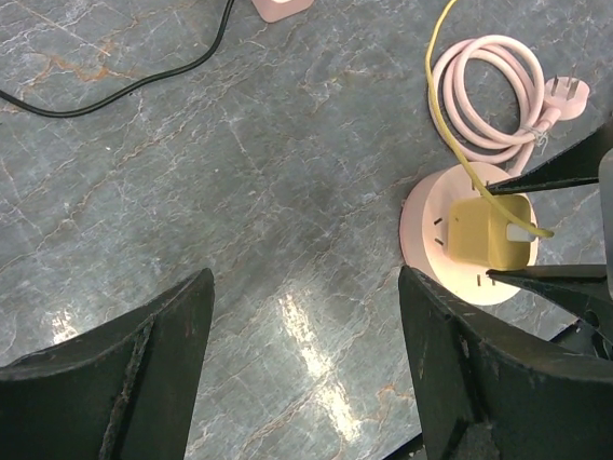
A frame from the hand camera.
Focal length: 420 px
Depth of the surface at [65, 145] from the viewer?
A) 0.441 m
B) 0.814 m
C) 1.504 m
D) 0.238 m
D
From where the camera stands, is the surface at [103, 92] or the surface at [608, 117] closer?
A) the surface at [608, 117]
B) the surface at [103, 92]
B
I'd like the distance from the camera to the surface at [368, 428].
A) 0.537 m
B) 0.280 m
B
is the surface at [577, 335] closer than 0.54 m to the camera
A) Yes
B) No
A
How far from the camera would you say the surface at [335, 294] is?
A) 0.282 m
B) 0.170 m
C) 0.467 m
A
